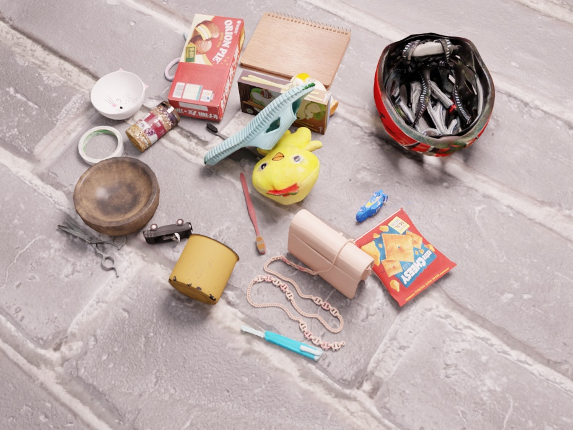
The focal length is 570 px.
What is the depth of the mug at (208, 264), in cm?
101.9
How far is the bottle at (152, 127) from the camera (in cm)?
118.7
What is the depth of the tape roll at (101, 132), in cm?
119.7
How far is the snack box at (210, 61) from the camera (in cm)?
123.0
